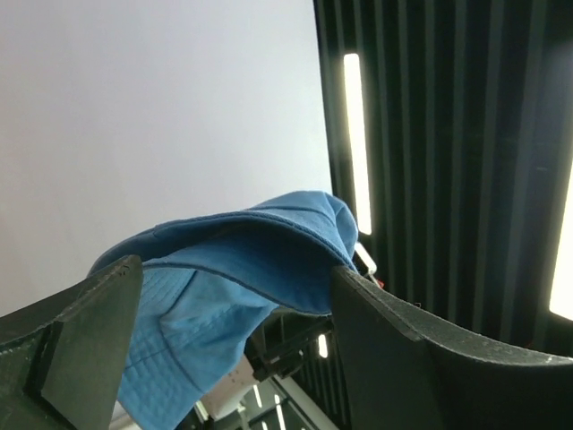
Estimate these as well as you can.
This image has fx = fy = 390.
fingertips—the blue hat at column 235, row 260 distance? 3 millimetres.
